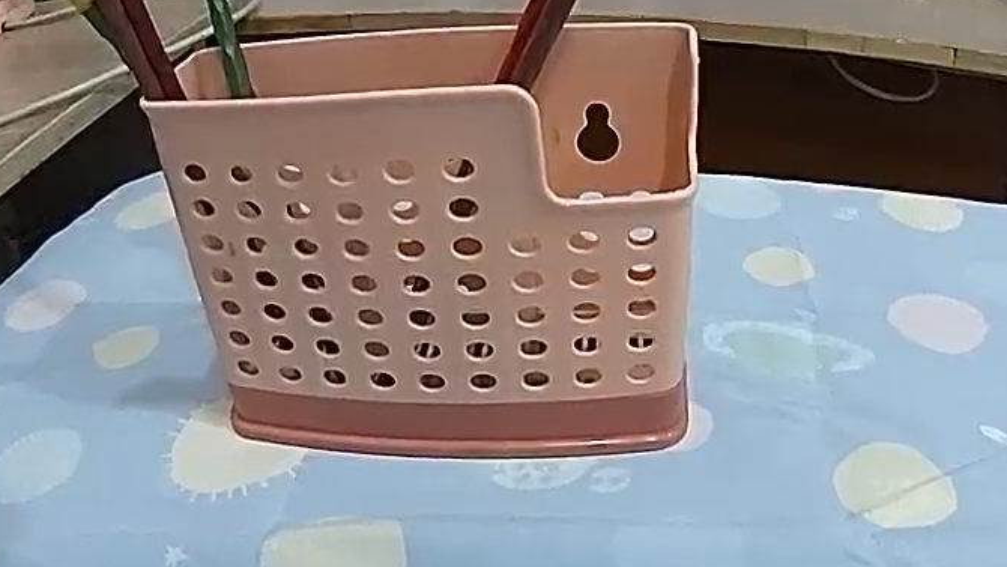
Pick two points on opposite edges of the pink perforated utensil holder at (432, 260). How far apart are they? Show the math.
True size ≈ 15.9 cm
Opposite edges: (419, 29), (434, 453)
Apparent size = sqrt((434 - 419)^2 + (453 - 29)^2) = 424 px
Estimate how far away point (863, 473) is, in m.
0.333
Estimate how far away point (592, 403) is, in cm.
34.4
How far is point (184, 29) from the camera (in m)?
0.621
